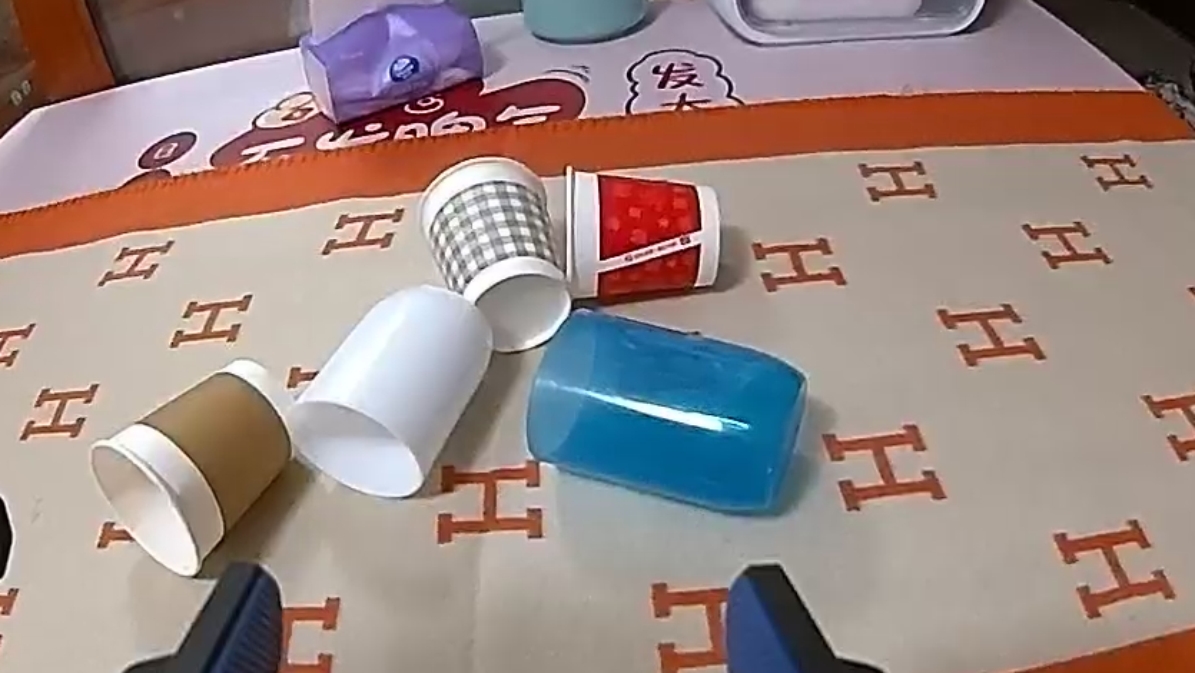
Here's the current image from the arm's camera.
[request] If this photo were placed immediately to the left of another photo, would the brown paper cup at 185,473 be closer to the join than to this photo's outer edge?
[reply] no
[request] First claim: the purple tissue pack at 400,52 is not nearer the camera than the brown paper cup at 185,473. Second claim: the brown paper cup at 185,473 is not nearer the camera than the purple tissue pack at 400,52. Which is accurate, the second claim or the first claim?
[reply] the first claim
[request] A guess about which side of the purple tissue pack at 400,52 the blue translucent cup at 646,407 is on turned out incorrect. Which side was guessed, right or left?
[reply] left
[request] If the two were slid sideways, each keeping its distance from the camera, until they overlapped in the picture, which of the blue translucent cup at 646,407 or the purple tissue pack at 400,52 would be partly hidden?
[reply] the purple tissue pack
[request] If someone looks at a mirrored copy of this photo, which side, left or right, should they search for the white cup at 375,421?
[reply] right
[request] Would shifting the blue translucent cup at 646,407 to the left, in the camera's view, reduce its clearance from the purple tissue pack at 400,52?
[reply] yes
